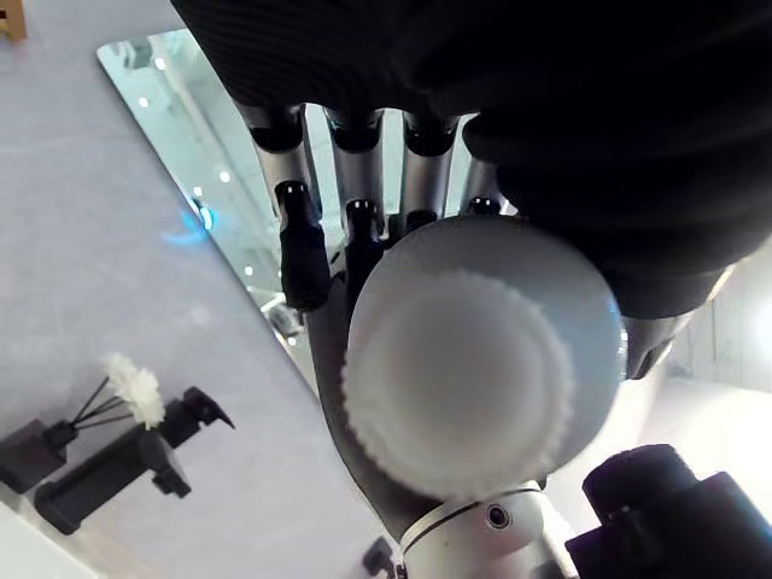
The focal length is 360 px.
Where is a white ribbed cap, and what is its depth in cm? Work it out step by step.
Position in the image: (460, 380)
Edges: (388, 315), (545, 472)
Span in pixels = sqrt((545 - 388)^2 + (472 - 315)^2) = 222 px
Real span ≈ 5.8 cm
Distance from the camera = focal length * real span / span in pixels = 360 * 5.8 / 222 = 9.4 cm
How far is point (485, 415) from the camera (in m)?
0.096
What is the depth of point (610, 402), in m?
0.095
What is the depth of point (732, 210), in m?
0.073
